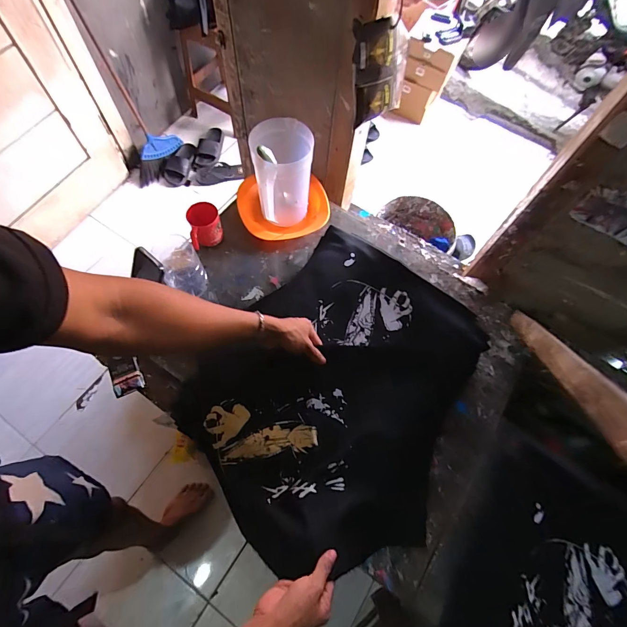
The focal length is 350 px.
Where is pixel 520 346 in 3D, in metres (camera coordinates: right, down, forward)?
(0.482, 0.077, 0.812)

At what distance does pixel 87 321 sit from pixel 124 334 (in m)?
0.039

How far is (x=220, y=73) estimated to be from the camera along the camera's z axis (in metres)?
2.229

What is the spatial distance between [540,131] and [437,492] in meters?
2.373

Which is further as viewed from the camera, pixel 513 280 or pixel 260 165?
pixel 513 280

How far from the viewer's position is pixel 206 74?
6.918 ft

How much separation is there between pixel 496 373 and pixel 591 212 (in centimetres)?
35.8

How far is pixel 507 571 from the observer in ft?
2.081

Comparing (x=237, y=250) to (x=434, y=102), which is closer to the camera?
(x=237, y=250)

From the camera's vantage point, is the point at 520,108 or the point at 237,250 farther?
the point at 520,108

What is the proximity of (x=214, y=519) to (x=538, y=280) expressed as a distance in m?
1.221

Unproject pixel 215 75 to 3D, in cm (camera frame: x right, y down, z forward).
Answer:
(-62.7, -152.3, 223.7)

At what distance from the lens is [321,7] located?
0.640m

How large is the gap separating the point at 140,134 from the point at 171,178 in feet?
0.952

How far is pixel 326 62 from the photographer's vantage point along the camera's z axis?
73.6 centimetres

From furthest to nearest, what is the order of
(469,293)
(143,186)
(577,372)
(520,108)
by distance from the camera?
(520,108) > (143,186) > (469,293) > (577,372)

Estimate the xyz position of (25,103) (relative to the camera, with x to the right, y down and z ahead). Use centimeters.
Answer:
(-104.1, -76.1, 126.5)

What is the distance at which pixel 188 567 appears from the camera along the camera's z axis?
44.75 inches

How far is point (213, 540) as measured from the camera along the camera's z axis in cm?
116.5

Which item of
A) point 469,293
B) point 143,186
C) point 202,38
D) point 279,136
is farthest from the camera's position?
point 143,186

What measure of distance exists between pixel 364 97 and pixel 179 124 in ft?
5.922

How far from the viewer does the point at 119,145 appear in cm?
179.7

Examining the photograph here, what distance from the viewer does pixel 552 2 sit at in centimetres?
180.6
